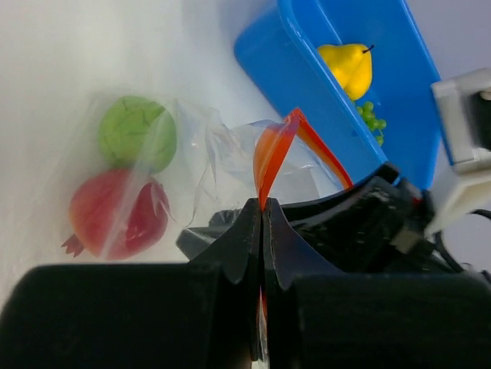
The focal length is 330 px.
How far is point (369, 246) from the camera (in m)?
0.149
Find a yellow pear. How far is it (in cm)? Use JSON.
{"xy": [349, 61], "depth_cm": 49.9}
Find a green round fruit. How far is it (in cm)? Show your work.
Position in the image: (137, 129)
Endpoints: (99, 128), (175, 138)
Size in the image = √((175 − 99)² + (138 − 128)²) = 77 px
Real size ≈ 6.8 cm
Depth = focal length × real size ÷ size in the image = 330 × 6.8 ÷ 77 = 29.1 cm
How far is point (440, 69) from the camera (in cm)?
68.1
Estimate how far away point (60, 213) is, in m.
0.282
